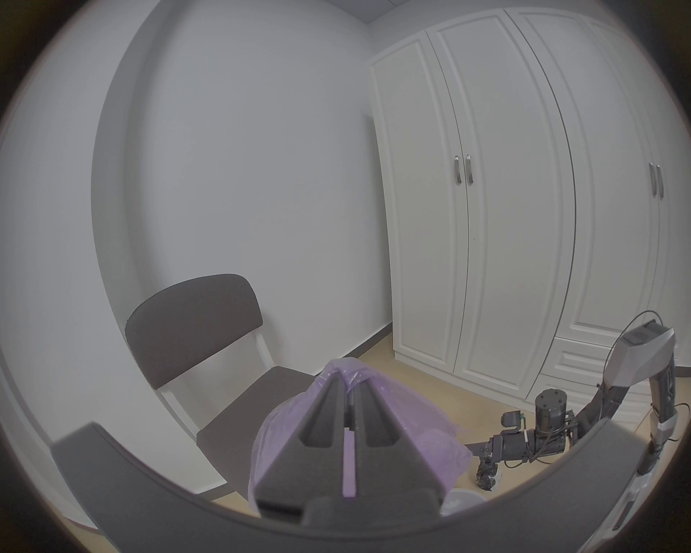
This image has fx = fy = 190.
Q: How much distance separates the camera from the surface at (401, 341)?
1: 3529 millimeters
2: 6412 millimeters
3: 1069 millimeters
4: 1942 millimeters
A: 3
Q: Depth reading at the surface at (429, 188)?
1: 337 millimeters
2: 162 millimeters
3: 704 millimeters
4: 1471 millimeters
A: 3
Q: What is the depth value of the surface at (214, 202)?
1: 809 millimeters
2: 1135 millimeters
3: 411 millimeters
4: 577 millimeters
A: 4
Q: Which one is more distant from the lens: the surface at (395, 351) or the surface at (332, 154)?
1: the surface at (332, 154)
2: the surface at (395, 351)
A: 2
